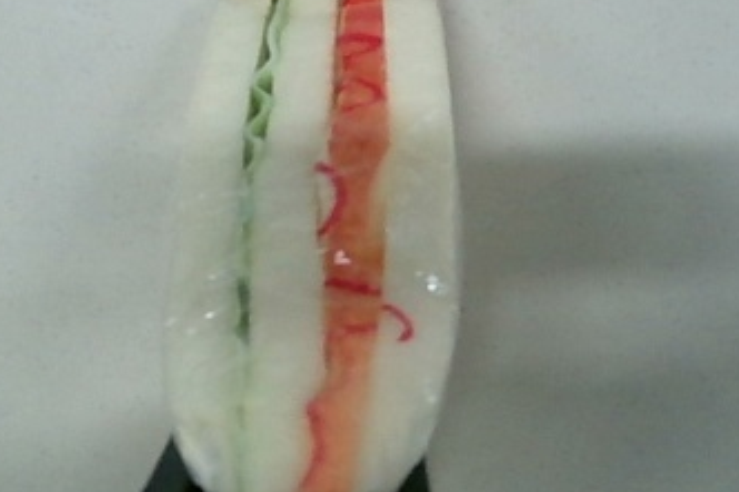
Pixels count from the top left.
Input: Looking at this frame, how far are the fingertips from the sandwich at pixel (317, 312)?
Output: 47 millimeters
